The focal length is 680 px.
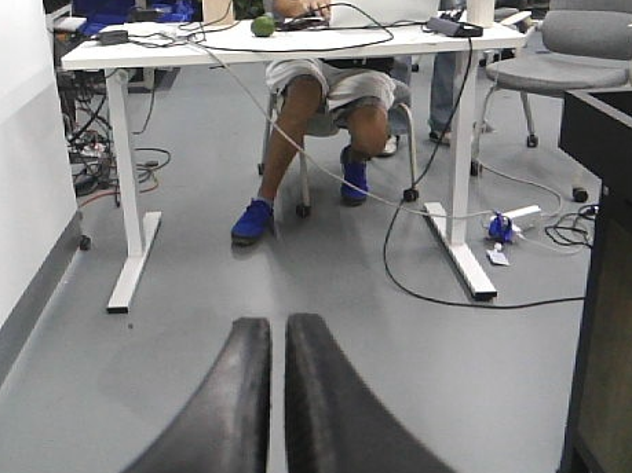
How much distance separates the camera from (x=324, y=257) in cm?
219.2

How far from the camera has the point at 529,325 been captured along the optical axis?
72.02 inches

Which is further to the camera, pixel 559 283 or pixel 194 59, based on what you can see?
pixel 559 283

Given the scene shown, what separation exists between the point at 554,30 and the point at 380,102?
3.428ft

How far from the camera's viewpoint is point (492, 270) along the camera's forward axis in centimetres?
209.0

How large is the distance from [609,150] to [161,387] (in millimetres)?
1099

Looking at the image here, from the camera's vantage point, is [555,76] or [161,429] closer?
[161,429]

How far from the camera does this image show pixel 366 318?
186.7 cm

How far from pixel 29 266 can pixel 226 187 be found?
1040mm

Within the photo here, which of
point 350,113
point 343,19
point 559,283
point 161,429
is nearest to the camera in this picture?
point 161,429

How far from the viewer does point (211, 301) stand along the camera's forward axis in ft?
6.44

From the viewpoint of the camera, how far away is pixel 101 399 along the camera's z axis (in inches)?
62.29

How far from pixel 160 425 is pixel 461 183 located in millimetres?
1136

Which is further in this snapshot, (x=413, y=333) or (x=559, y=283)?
(x=559, y=283)

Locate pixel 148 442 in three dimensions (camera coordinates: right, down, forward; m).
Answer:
(-0.355, 0.434, 1.449)

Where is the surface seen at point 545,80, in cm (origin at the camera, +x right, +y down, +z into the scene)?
(82.5, -56.5, 249.3)

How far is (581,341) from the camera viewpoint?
1225mm

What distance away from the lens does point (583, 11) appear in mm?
2741

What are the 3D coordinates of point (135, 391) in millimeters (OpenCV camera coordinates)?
(-425, 364, 1605)

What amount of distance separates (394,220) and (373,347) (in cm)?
77.0

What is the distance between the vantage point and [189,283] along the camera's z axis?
205.9 cm

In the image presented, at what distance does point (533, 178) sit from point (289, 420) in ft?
9.17

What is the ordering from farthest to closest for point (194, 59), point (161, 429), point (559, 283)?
1. point (559, 283)
2. point (194, 59)
3. point (161, 429)
